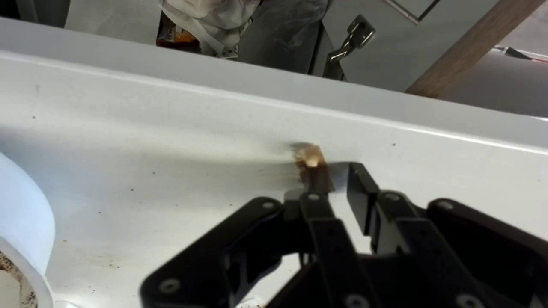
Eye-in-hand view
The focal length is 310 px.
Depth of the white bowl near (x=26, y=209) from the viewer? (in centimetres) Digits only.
14.7

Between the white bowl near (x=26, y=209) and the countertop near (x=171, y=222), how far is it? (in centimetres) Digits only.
7.3

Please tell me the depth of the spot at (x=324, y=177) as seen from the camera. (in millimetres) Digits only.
158

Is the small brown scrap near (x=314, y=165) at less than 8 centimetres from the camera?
no

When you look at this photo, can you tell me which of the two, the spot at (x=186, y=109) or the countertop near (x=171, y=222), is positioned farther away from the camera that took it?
countertop near (x=171, y=222)

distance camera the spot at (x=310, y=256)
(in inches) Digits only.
3.9

